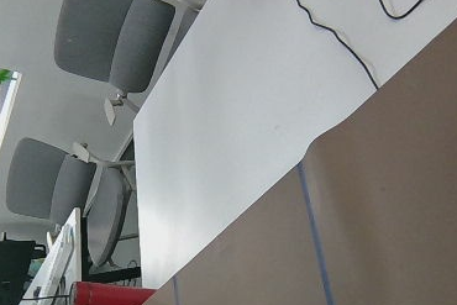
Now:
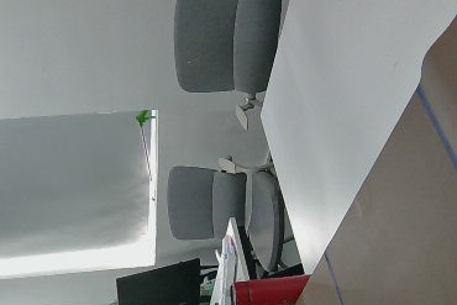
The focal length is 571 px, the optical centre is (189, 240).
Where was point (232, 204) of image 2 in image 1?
[76, 191]
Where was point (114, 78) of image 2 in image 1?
out of view
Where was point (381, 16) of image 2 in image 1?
[274, 79]
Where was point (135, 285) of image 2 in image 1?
out of view
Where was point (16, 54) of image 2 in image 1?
out of view
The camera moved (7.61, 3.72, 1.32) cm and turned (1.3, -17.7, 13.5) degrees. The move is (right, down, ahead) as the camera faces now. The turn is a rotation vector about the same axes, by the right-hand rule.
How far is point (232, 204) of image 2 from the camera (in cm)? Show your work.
Same point in image 1: (76, 191)
Lens distortion: small
Corrected for the turn = (76, 191) rotated by (-1.3, 17.7, -13.5) degrees = (246, 211)
Disparity in x = 246 - 232 = 14 px
Pixels from centre = 246 - 189 = 57 px
Depth = (focal length * move right - pixels from centre * move ahead) / disparity = (571 * 7.61 - 57 * 1.32) / 14 = (4345.31 - 75.24) / 14 = 4270.07 / 14 = 305.0 cm
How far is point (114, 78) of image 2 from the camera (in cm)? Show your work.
Same point in image 1: out of view, so can't triangulate
Depth: about 306.3 cm
